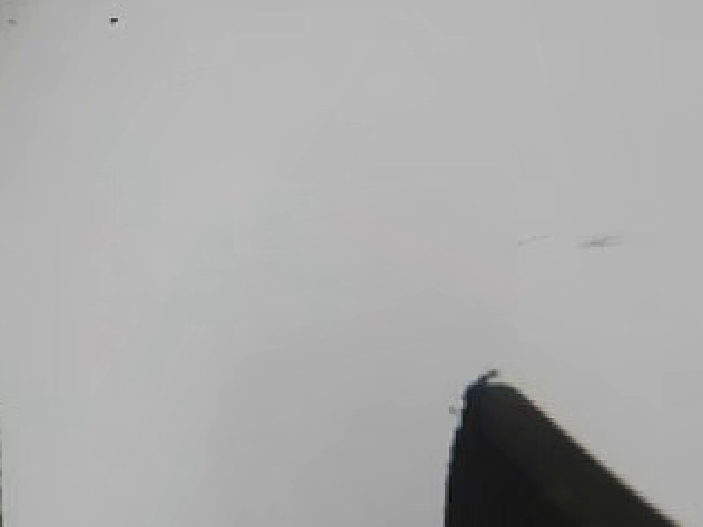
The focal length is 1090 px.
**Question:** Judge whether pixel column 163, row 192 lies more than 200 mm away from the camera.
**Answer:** yes

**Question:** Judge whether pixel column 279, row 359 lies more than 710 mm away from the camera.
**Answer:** no

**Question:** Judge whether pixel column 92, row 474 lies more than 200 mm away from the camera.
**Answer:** yes

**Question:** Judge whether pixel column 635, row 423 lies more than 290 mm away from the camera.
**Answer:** yes

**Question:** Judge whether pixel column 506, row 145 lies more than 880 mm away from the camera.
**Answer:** no

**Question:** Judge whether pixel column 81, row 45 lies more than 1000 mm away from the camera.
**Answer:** no

